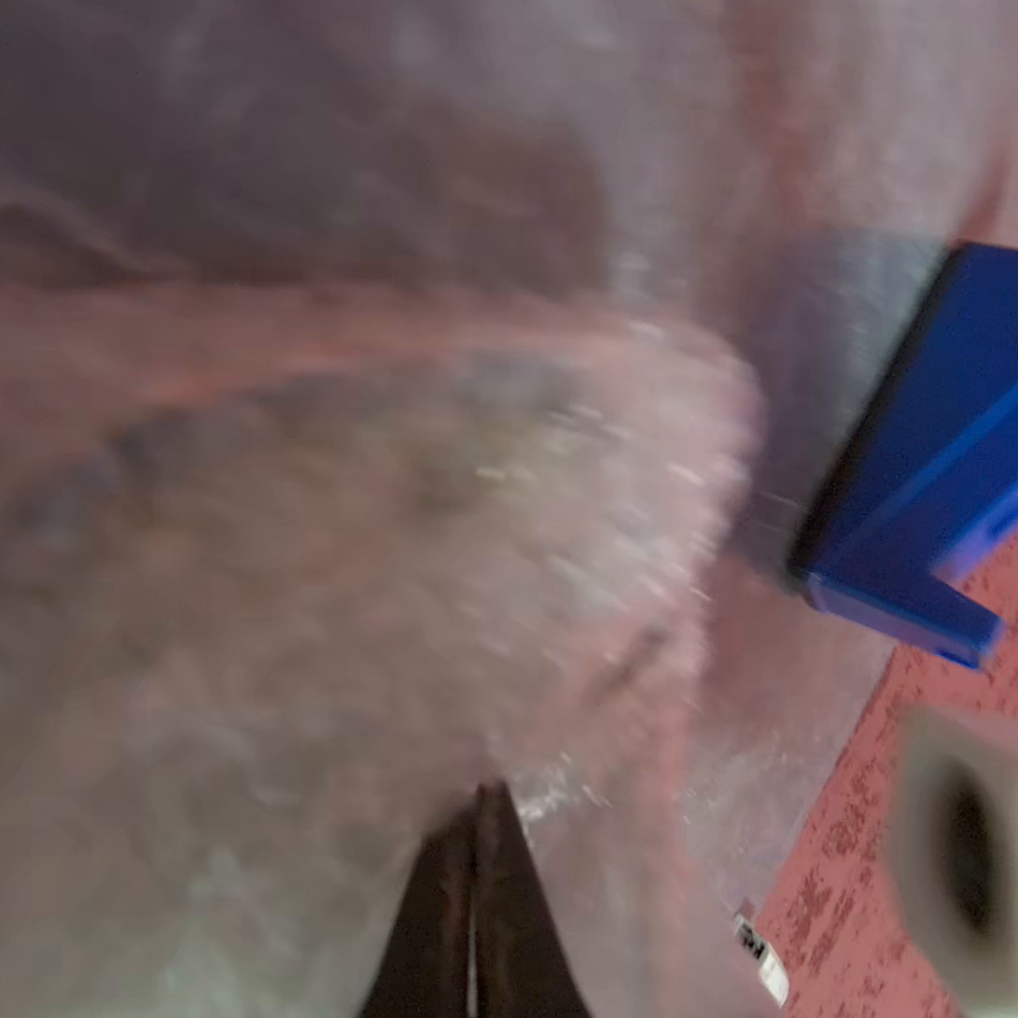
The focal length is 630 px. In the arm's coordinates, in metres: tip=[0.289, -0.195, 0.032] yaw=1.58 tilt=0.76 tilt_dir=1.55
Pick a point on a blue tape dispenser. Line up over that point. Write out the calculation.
Blue tape dispenser: at (969, 443)
Going straight down, the gripper lands at: (392, 722)
Error right in the picture ≈ 0.236 m
Error up in the picture ≈ -0.018 m (measured in the arm's xy plane; from this camera angle, the point appears above the landing spot)
Picture right, in the arm's axes = (cos(yaw), sin(yaw)) = (cos(1.58), sin(1.58)) = (-0.009, 1.000)
Picture up, in the arm's axes = (-sin(yaw), cos(yaw)) = (-1.000, -0.009)
Move = error right · picture right + error up · picture up = 0.236 · (-0.009, 1.000) + (-0.018) · (-1.000, -0.009) = (0.016, 0.236) m
Target = tip + move = (0.289, -0.195) + (0.016, 0.236) = (0.305, 0.041) m
Length of the move = √(0.016² + 0.236²) = 0.237 m
Lined up already (within 0.02 m)? 0.237 ≥ 0.02, so no
